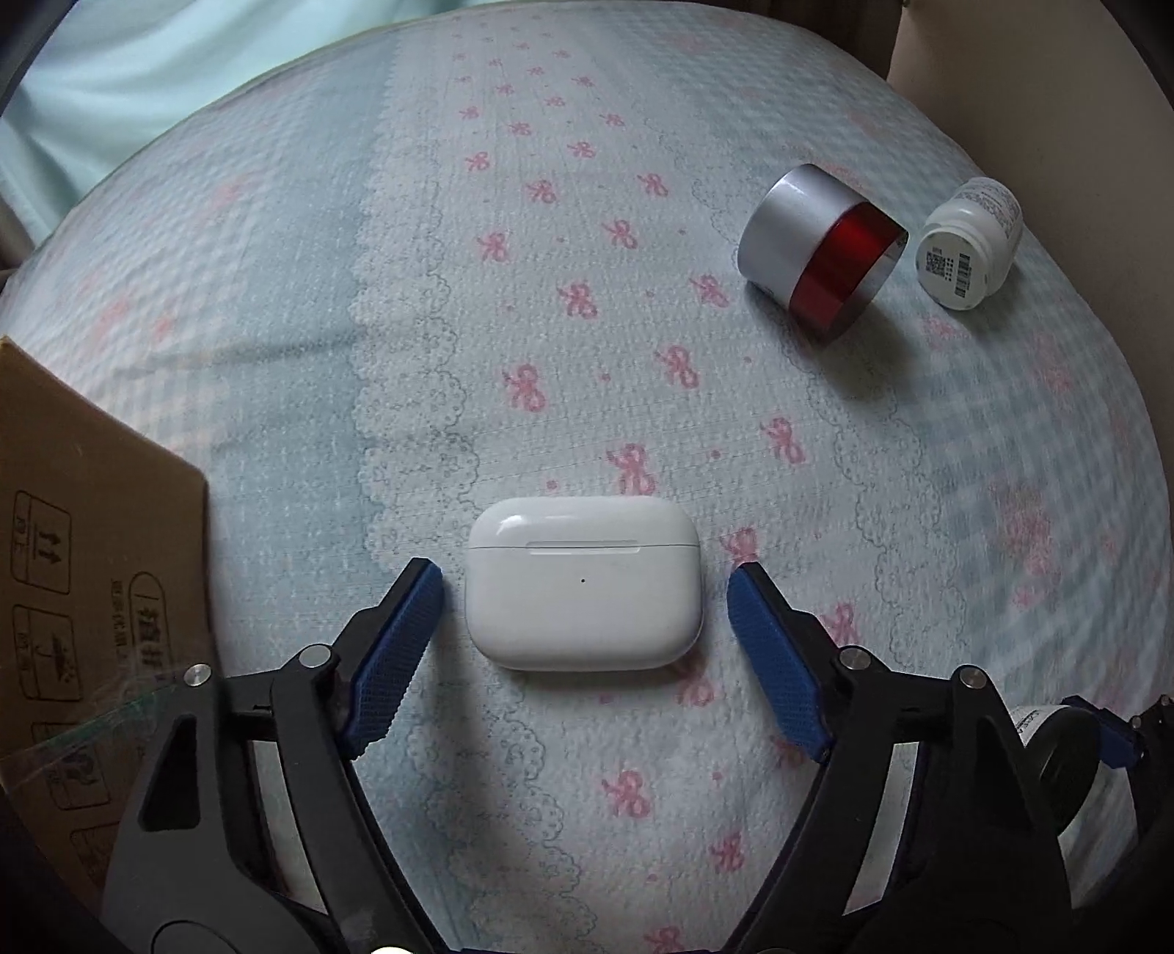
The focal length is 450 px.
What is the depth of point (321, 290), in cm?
14.6
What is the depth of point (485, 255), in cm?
15.2
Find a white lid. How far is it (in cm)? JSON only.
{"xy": [523, 521], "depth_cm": 10.6}
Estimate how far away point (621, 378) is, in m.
0.136
